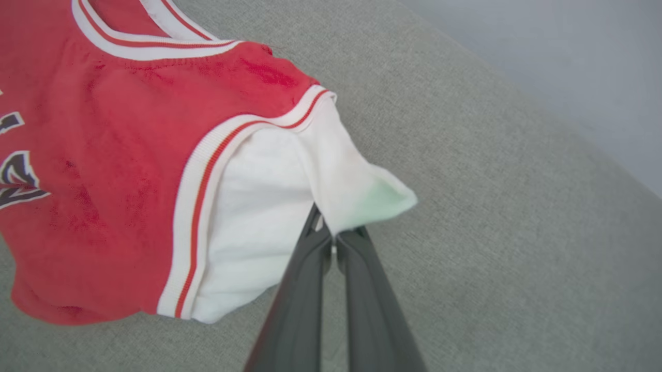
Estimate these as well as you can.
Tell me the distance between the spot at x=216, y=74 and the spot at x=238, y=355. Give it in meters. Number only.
0.17
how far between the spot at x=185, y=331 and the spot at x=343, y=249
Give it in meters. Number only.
0.13
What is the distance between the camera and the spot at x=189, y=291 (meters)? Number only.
0.14
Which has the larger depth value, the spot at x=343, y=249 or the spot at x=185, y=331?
spot at x=185, y=331
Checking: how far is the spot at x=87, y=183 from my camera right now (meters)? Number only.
0.14
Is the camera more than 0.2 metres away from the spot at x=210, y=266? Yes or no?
No.
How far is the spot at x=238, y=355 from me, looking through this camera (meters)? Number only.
0.15
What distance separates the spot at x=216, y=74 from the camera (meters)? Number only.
0.16
